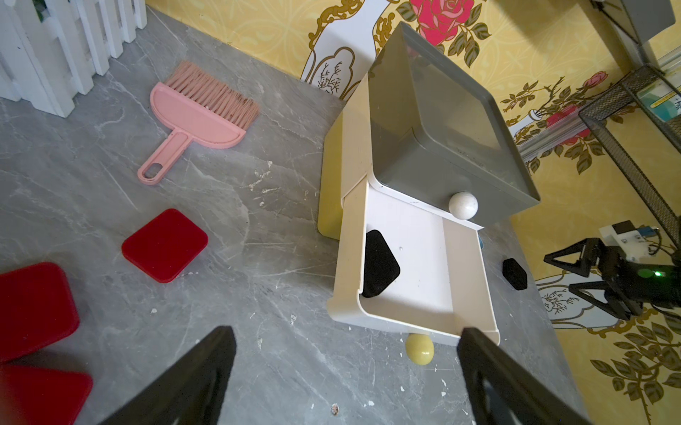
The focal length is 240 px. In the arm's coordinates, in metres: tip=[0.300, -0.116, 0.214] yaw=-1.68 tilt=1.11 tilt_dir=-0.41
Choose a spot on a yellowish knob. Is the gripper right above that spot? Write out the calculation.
Yellowish knob: at (419, 346)
Where the gripper would land: (239, 354)
Error right in the image: about 0.155 m
Error up in the image: about 0.007 m
Image right, in the arm's axes = (cos(yaw), sin(yaw)) = (cos(-1.68), sin(-1.68)) = (-0.109, -0.994)
Image up, in the arm's axes = (-sin(yaw), cos(yaw)) = (0.994, -0.109)
Move = error right * image right + error up * image up = 0.155 * (-0.109, -0.994) + 0.007 * (0.994, -0.109) = (-0.010, -0.155) m
Goal = tip + move = (0.300, -0.116) + (-0.010, -0.155) = (0.290, -0.271) m
Length of the move = sqrt((-0.010)^2 + (-0.155)^2) = 0.155 m
Lined up (within 0.02 m)? 0.155 >= 0.02, so no
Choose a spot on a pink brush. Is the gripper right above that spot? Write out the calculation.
Pink brush: at (209, 114)
Where the gripper would land: (239, 354)
Error right in the image: about -0.105 m
Error up in the image: about 0.280 m
Image right, in the arm's axes = (cos(yaw), sin(yaw)) = (cos(-1.68), sin(-1.68)) = (-0.109, -0.994)
Image up, in the arm's axes = (-sin(yaw), cos(yaw)) = (0.994, -0.109)
Move = error right * image right + error up * image up = -0.105 * (-0.109, -0.994) + 0.280 * (0.994, -0.109) = (0.290, 0.074) m
Goal = tip + move = (0.300, -0.116) + (0.290, 0.074) = (0.590, -0.042) m
Length of the move = sqrt(0.290^2 + 0.074^2) = 0.299 m
Lined up (within 0.02 m)? 0.299 >= 0.02, so no
